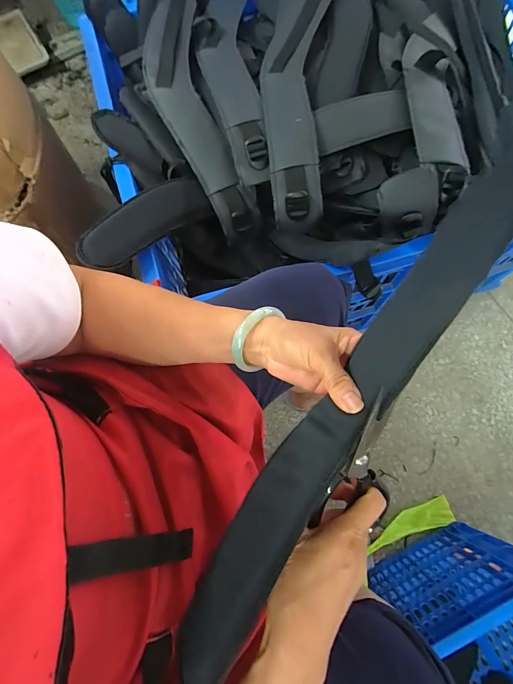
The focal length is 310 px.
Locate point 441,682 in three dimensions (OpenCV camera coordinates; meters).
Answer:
(0.181, 0.332, 0.267)

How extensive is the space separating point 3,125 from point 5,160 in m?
0.048

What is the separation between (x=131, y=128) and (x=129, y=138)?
0.019 meters

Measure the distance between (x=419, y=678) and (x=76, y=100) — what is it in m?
1.692

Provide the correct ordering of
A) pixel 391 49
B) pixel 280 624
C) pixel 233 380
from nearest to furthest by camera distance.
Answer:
pixel 280 624 < pixel 233 380 < pixel 391 49

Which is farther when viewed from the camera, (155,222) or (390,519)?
(390,519)

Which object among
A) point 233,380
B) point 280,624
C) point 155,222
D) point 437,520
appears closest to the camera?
point 280,624

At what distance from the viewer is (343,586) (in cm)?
22.0

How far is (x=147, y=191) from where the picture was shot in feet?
1.613

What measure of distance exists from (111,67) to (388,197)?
66.6cm

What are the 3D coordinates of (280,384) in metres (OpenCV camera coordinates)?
(0.033, 0.056, 0.387)

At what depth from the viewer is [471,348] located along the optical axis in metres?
0.789

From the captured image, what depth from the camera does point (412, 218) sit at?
383 millimetres

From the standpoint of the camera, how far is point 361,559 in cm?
23.1

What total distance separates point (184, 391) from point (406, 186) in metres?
0.353

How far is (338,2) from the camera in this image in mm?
532

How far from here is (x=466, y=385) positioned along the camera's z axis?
0.757 meters

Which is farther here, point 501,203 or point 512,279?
point 512,279

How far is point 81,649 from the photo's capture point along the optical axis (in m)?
0.207

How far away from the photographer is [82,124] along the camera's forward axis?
113.2cm

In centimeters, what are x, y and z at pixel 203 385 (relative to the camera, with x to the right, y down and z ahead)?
(-5.6, 5.3, 35.6)

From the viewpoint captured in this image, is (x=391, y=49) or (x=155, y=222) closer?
(x=155, y=222)

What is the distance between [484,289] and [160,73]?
871 mm
